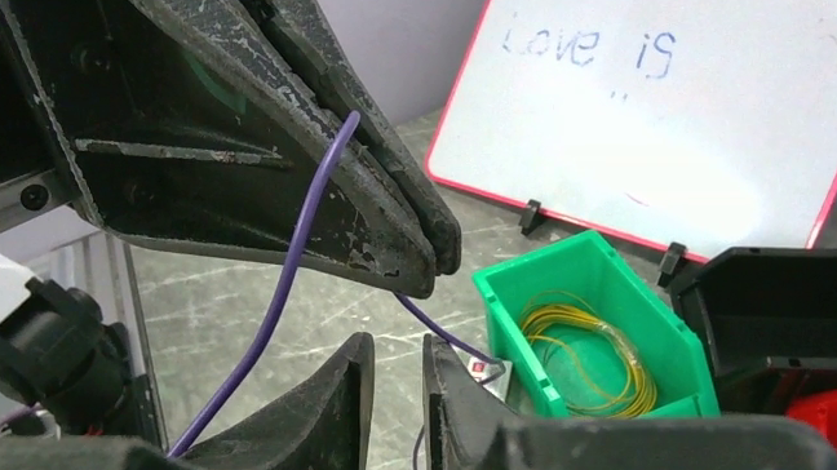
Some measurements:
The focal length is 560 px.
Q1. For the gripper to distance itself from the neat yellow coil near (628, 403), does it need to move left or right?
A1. Left.

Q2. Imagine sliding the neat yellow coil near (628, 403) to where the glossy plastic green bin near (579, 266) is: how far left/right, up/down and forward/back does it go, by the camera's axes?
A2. 25 millimetres left, then 111 millimetres up, then 51 millimetres forward.

